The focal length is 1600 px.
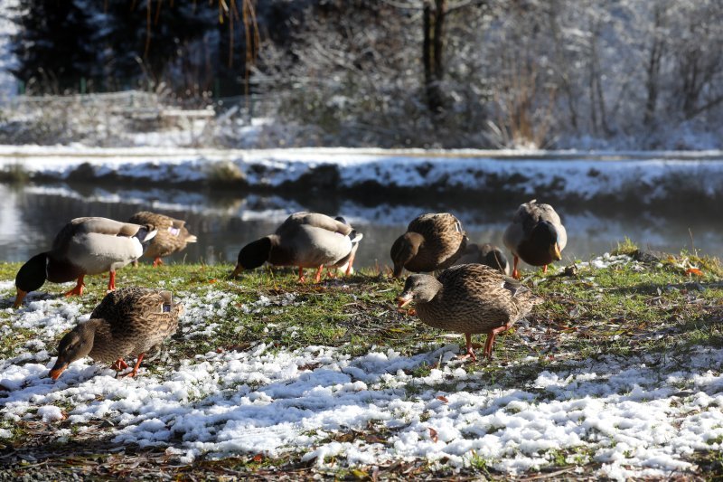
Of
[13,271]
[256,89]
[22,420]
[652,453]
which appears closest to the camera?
[652,453]

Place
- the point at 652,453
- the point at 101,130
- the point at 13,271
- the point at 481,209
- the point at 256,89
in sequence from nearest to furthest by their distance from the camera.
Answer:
the point at 652,453
the point at 13,271
the point at 481,209
the point at 101,130
the point at 256,89

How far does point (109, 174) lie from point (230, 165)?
272 centimetres

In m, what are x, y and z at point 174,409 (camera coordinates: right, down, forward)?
(-0.98, 0.88, 8.38)

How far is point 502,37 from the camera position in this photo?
45375 millimetres

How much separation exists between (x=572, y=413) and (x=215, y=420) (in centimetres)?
178

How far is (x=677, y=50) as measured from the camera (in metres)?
45.7

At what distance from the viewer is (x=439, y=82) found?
143 ft

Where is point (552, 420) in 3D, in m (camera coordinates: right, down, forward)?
(0.91, 0.86, 7.63)

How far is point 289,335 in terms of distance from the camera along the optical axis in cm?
1050

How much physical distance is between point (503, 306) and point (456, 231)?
404cm

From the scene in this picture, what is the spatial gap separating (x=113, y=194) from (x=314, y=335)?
22.2 meters

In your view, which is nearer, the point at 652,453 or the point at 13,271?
the point at 652,453

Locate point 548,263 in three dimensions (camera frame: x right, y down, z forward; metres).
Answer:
(1.56, 0.19, 13.42)

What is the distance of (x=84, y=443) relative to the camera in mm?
7773

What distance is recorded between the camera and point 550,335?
10.4 m

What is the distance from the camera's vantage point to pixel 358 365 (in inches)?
375

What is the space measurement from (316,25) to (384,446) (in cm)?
4221

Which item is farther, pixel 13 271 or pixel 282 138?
pixel 282 138

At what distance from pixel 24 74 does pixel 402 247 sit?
187 ft

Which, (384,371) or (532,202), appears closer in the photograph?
(384,371)

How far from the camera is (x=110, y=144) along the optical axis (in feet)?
145

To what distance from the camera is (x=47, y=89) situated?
57.3m
